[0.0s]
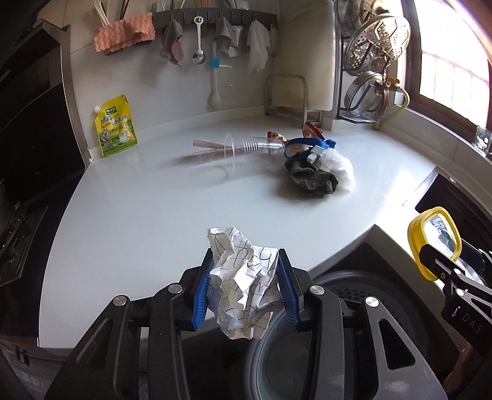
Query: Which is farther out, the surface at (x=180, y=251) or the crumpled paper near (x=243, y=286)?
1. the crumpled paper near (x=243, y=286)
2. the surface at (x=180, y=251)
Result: 2
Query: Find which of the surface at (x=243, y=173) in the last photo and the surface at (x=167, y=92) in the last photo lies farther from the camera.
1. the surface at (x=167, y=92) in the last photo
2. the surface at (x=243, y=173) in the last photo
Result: 1
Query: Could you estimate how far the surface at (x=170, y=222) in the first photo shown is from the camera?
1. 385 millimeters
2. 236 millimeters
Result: 2
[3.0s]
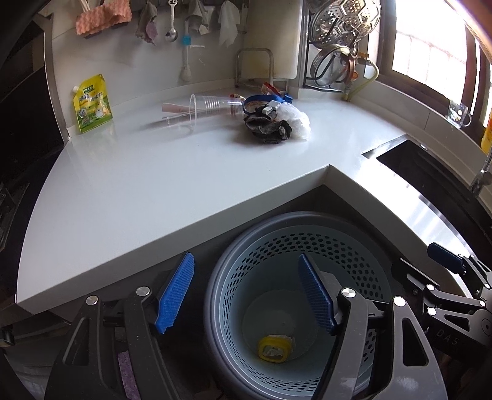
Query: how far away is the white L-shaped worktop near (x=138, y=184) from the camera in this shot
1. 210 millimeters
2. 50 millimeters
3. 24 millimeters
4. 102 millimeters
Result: 1
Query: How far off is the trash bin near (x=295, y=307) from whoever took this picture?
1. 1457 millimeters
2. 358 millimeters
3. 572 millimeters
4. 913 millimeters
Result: 2
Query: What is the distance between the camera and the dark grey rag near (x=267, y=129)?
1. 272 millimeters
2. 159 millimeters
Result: 1
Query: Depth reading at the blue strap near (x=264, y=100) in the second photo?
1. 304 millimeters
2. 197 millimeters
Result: 1
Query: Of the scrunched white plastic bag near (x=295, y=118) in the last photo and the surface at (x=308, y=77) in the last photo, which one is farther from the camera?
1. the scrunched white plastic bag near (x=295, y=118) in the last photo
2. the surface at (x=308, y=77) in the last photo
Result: 2
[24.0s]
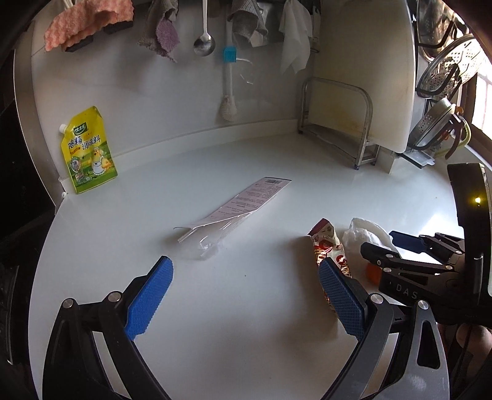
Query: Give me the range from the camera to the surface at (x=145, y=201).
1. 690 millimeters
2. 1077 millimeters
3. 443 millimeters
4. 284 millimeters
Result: 4
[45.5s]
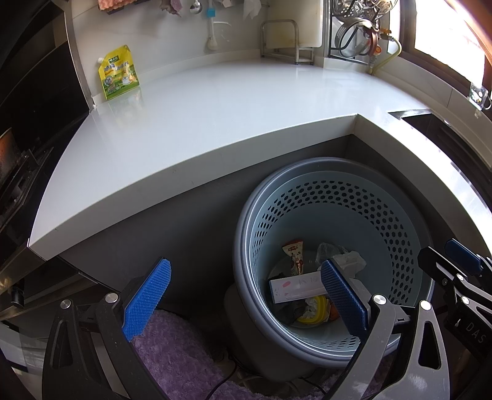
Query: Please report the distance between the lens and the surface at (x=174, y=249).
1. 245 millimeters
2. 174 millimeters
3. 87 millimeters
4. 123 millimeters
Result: 1
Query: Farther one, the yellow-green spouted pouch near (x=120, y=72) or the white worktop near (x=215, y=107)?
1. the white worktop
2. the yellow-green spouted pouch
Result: 2
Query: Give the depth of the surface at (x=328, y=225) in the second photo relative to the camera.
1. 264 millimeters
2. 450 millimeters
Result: 1
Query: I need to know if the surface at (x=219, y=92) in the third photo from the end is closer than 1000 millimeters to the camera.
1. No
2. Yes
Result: 2
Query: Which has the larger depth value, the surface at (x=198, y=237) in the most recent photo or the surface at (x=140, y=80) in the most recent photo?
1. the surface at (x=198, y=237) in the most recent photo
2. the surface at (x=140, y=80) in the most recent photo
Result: 2
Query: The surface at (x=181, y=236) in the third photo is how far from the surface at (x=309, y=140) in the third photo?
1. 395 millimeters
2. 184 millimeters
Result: 1
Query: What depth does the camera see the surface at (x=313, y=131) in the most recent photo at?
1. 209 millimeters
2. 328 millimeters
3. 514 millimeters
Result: 1
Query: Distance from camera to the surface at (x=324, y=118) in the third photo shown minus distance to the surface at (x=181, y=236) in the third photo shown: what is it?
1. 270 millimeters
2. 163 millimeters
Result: 2
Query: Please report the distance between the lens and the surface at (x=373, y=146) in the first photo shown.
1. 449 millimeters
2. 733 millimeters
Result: 1
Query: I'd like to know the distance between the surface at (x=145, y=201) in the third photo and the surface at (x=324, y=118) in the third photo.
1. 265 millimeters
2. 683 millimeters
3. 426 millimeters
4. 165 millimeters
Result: 3
